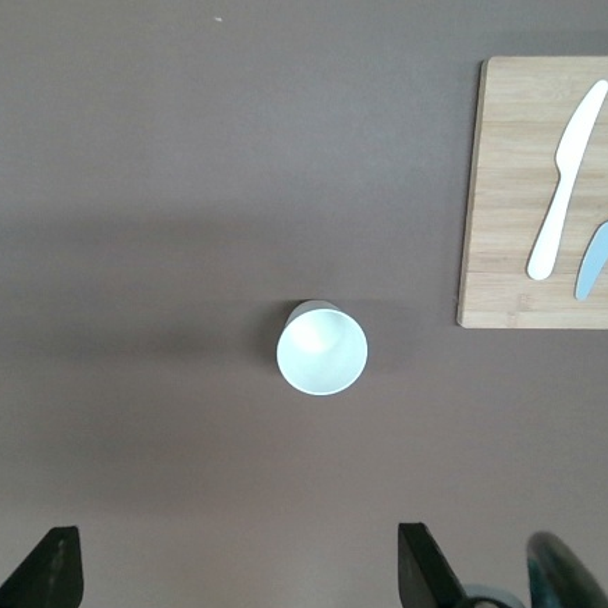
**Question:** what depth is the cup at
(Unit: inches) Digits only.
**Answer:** 20.5

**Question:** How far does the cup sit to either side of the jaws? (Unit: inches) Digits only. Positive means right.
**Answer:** +2.4

